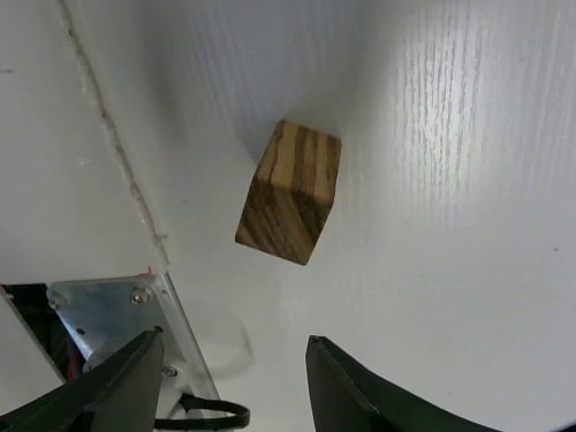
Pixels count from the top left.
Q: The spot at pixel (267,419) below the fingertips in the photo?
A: Yes.
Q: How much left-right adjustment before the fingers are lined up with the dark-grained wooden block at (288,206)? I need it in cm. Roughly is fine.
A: Just about 2 centimeters right.
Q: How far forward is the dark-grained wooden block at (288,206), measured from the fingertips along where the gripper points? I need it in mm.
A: About 41 millimeters, forward only.
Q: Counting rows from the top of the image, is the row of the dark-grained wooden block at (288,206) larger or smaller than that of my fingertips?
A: The row number is smaller for the dark-grained wooden block at (288,206).
